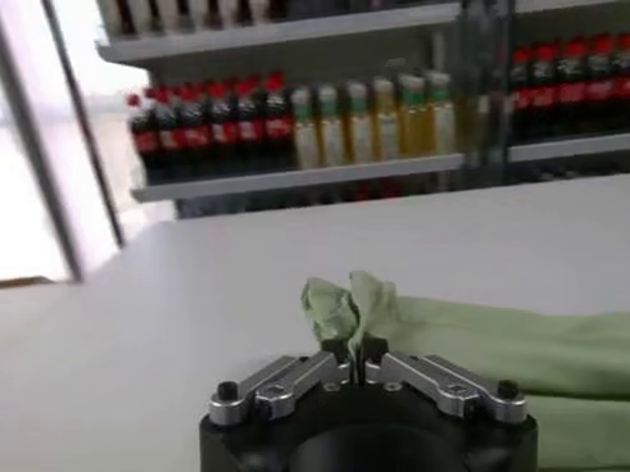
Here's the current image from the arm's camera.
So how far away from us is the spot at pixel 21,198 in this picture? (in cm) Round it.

192 cm.

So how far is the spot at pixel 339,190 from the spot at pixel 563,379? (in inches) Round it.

44 in.

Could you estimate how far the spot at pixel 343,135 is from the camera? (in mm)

1122 mm.

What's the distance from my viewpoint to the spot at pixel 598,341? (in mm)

282 mm.

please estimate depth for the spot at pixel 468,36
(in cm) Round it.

98 cm.

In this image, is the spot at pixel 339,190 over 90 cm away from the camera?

Yes.

